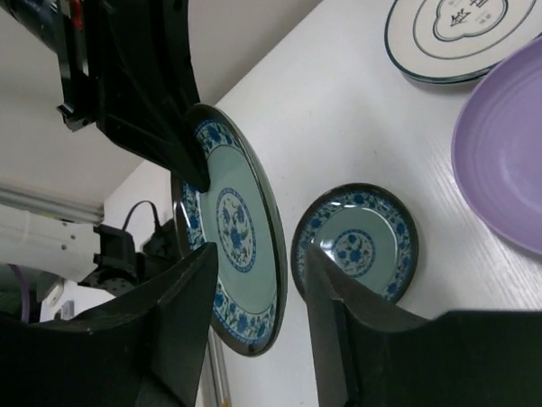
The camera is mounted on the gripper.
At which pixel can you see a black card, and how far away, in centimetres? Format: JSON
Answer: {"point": null, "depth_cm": null}
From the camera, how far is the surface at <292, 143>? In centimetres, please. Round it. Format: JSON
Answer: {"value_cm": 50}
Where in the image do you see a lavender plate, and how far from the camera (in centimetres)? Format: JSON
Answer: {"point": [509, 143], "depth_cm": 30}
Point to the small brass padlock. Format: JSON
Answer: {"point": null}
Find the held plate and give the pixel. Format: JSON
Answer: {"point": [234, 230]}
